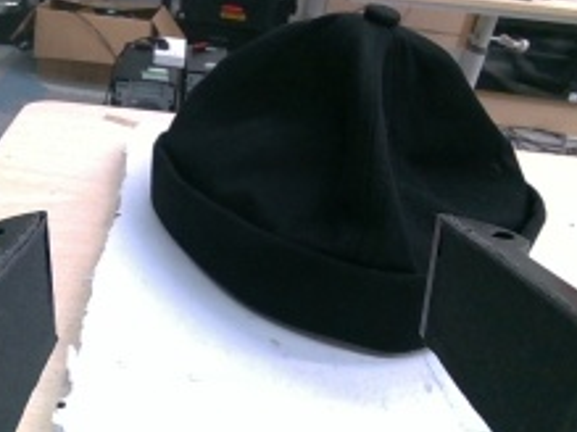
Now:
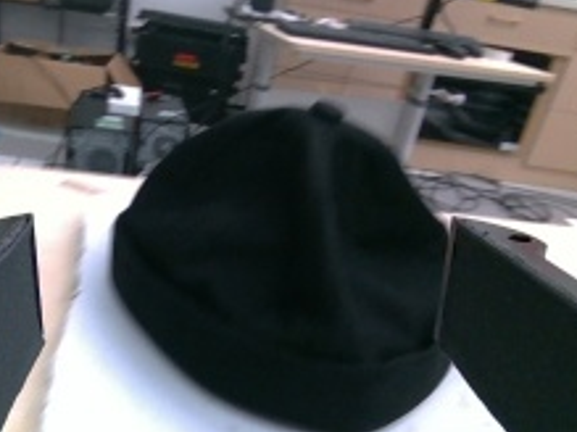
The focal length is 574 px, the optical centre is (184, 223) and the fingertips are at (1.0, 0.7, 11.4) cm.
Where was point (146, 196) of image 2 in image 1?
[187, 114]
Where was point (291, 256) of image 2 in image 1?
[339, 167]
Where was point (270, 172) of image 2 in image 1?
[318, 81]
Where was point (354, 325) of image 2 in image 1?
[406, 235]
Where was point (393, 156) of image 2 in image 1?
[454, 65]
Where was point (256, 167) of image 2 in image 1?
[304, 77]
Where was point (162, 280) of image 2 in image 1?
[202, 197]
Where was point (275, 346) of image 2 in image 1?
[320, 255]
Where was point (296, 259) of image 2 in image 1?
[345, 169]
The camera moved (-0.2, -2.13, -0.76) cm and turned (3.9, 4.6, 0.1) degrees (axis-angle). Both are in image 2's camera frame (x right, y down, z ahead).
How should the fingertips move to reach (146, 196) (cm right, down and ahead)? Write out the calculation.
In image 1: (187, 114)
Lens distortion: small
Without the rotation = (187, 114) rotated by (-3.9, -4.6, -0.1) degrees = (141, 154)
Disparity in y = 154 - 196 = -42 px
Pixels from centre = 154 - 223 = -69 px
Depth = (focal length * move down - pixels from centre * move ahead) / disparity = (574 * (-2.13) - (-69) * (-0.76)) / (-42) = (-1222.62 - 52.44) / (-42) = -1275.06 / (-42) = 30.4 cm
Right of the camera = (x - centre x) * depth / focal length = (146 - 184) * 30.4 / 574 = -2.0 cm
Down from the camera = (y - centre y) * depth / focal length = (196 - 223) * 30.4 / 574 = -1.4 cm
From the fingertips = (right, down, depth) - fingertips = (-2.0, -1.4, 30.4) - (1.0, 0.7, 11.4) = (-3.0, -2.1, 19.0) cm
Between the fingers? no
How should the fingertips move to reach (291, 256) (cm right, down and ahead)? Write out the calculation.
In image 1: (339, 167)
Lens distortion: small
Without the rotation = (339, 167) rotated by (-3.9, -4.6, -0.1) degrees = (290, 207)
Disparity in y = 207 - 256 = -49 px
Pixels from centre = 207 - 223 = -16 px
Depth = (focal length * move down - pixels from centre * move ahead) / disparity = (574 * (-2.13) - (-16) * (-0.76)) / (-49) = (-1222.62 - 12.16) / (-49) = -1234.78 / (-49) = 25.2 cm
Right of the camera = (x - centre x) * depth / focal length = (291 - 184) * 25.2 / 574 = 4.7 cm
Down from the camera = (y - centre y) * depth / focal length = (256 - 223) * 25.2 / 574 = 1.4 cm
From the fingertips = (right, down, depth) - fingertips = (4.7, 1.4, 25.2) - (1.0, 0.7, 11.4) = (3.7, 0.7, 13.8) cm
Between the fingers? no
